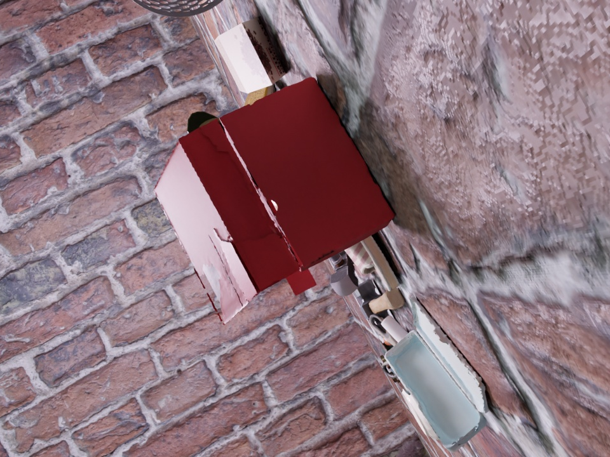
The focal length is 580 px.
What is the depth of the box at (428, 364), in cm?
81.0
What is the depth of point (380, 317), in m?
1.106
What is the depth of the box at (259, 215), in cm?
72.2
